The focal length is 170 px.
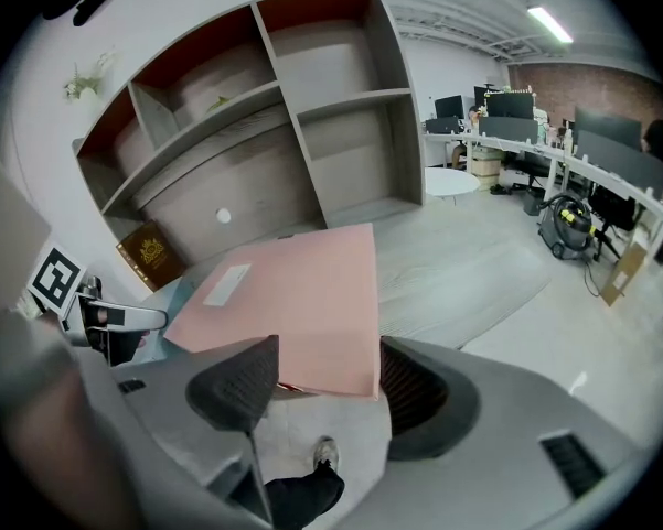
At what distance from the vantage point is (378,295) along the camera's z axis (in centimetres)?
22.8

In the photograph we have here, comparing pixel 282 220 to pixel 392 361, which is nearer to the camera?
pixel 392 361

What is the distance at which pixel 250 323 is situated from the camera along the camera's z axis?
14.9 cm

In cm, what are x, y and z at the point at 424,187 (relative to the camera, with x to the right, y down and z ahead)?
(23.3, -19.3, 36.2)

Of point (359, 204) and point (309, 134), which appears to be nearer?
point (309, 134)

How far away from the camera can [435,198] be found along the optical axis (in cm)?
40.4

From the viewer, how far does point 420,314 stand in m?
0.19

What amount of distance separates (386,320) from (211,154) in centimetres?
55.6

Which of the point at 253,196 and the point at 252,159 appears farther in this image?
the point at 253,196

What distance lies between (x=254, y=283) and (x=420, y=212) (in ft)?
1.29

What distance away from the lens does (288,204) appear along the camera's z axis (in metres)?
0.47

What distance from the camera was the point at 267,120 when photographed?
318mm

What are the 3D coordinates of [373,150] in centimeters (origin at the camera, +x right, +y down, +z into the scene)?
(11.9, -32.5, 40.6)

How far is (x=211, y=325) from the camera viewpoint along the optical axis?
0.506 feet

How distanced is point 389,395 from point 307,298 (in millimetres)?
106

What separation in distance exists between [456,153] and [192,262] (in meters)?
3.50

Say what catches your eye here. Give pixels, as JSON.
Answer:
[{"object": "shoe", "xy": [324, 455]}]

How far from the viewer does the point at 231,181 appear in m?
0.40
